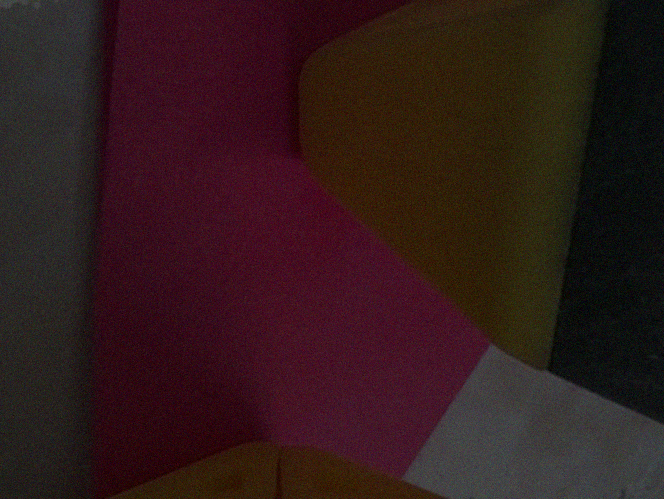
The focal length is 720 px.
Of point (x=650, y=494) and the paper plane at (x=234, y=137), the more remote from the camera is point (x=650, y=494).
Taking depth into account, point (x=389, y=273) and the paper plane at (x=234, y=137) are 3.6 cm apart.
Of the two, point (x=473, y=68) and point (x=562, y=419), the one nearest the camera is point (x=473, y=68).
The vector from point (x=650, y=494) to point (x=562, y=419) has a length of 6.8 cm.
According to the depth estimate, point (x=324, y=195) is 9.6 cm from the camera.
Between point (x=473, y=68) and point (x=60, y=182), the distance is 4.2 cm.
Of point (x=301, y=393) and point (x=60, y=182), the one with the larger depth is point (x=301, y=393).
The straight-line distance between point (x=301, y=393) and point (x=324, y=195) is 2.9 cm.
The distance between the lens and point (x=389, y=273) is 10.9 cm.
